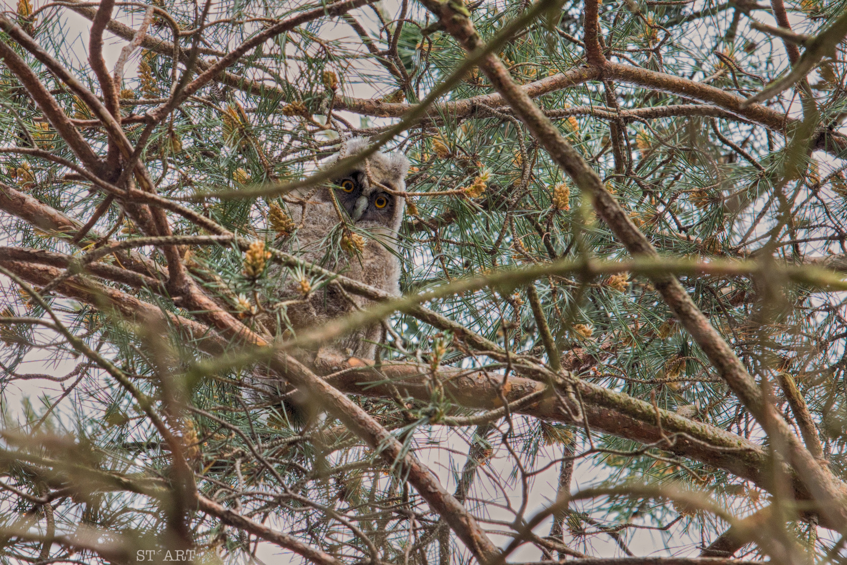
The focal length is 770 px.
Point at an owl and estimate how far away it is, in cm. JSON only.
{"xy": [353, 258], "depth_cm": 82.7}
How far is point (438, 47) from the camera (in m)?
0.770
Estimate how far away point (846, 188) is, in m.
0.713
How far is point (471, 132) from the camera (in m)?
0.808
